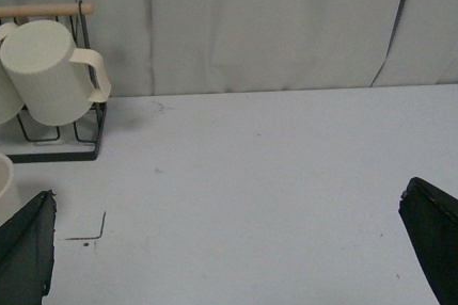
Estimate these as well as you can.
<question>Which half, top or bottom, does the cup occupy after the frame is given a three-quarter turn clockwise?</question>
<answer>bottom</answer>
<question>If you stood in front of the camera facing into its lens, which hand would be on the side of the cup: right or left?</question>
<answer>right</answer>
